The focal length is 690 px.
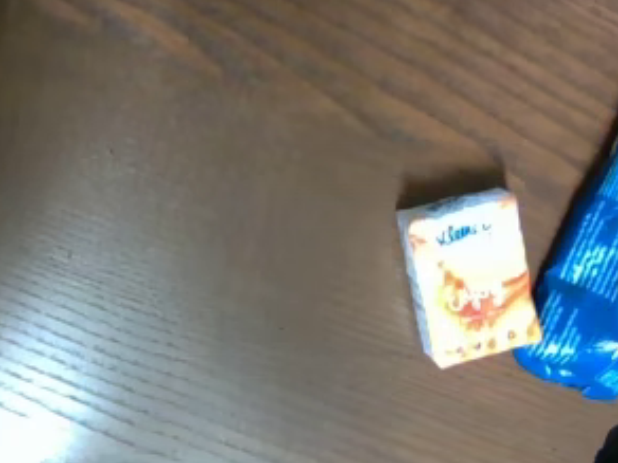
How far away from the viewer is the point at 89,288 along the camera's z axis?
31.6 cm

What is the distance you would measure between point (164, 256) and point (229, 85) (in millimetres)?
86

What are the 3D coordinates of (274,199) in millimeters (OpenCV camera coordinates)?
(-17, -15, 329)

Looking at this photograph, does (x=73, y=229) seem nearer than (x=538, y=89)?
Yes

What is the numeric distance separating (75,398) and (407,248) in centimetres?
17.3

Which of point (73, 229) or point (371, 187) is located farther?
point (371, 187)

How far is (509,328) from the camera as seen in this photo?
1.079ft

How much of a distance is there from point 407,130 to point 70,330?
18.8 centimetres

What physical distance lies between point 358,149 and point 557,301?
122 millimetres

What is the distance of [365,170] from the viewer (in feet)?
1.104

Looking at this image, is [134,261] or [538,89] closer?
[134,261]

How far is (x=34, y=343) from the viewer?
0.314 metres

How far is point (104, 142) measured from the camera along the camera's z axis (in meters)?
0.310

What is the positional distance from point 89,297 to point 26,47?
0.117m

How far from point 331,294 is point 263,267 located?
0.036 metres

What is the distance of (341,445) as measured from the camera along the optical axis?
35.1cm

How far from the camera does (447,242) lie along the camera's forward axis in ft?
1.043

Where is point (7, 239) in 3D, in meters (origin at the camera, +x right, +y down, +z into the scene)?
(-0.139, 0.004, 0.306)

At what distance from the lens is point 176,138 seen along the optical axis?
1.038 ft

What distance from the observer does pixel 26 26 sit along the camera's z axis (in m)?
0.297

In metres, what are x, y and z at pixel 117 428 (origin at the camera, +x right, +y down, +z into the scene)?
(-0.093, 0.095, 0.327)
